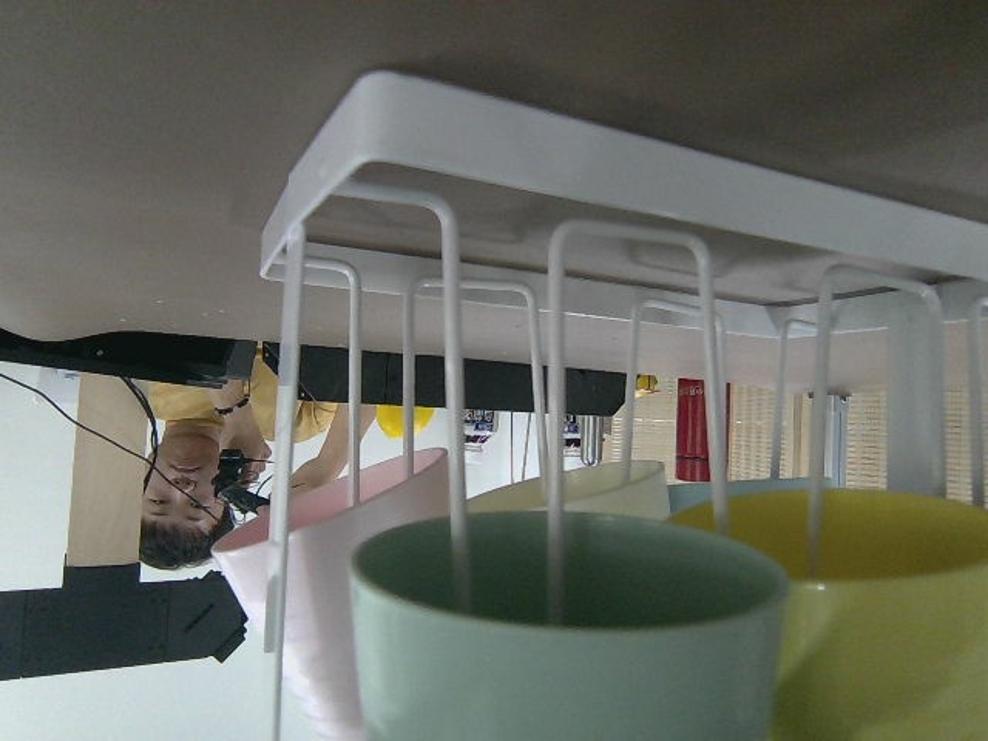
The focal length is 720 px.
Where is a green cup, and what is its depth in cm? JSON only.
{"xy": [664, 647], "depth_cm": 9.2}
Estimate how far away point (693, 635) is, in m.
0.09
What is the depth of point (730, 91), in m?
0.12
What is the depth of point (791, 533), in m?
0.19
